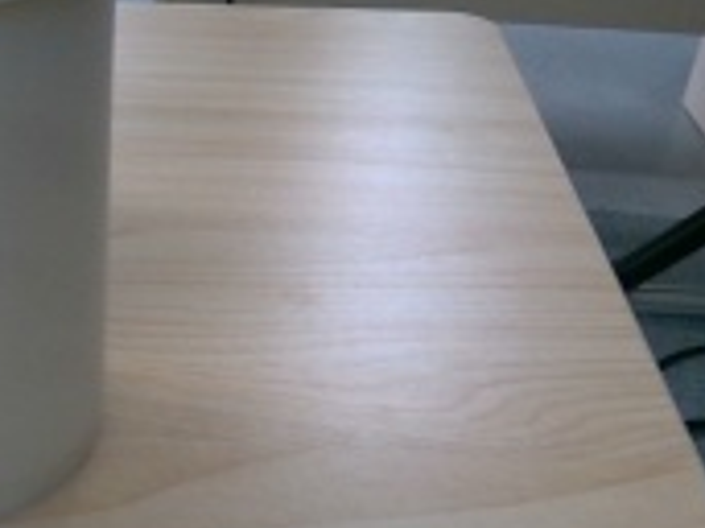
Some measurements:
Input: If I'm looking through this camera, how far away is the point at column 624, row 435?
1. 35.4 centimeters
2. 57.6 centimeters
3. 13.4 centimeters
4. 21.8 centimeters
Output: 4
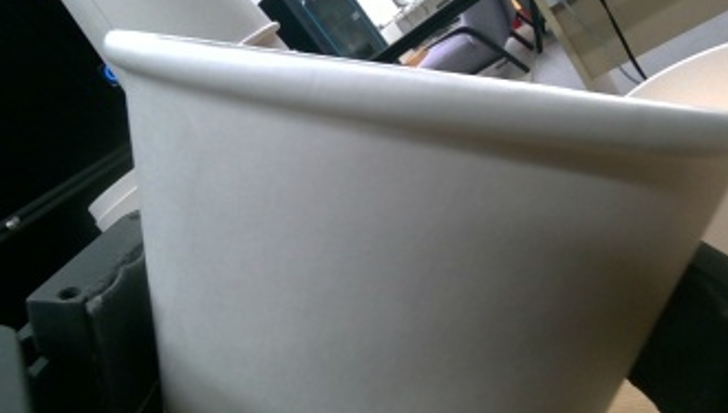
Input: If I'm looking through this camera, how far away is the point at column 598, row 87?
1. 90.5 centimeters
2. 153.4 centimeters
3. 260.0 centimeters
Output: 2
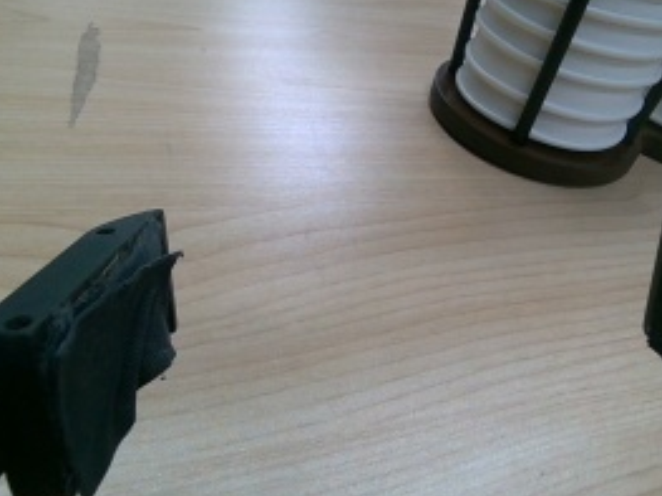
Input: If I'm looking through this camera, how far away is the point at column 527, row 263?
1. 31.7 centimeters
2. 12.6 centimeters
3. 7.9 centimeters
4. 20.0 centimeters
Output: 4
